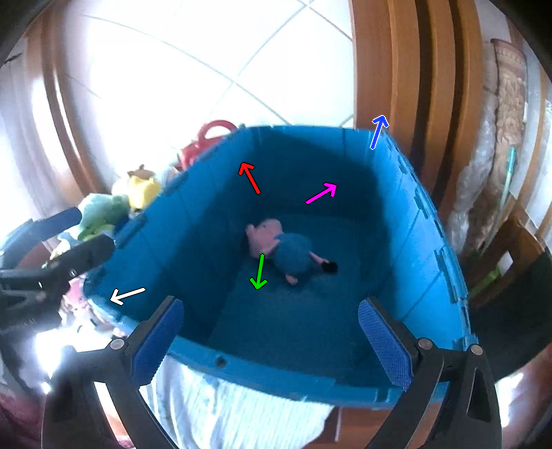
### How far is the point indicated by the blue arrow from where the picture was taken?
Its depth is about 21.6in.

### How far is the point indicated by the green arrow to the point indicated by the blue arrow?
It's about 25.5in.

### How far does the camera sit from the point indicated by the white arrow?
I'd say 7.9in.

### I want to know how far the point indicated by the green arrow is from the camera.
I'd say 19.8in.

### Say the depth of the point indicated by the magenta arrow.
Depth: 23.2in.

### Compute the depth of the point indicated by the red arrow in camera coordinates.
Approximately 20.7in.

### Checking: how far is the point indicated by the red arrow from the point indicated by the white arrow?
17.2in or so.

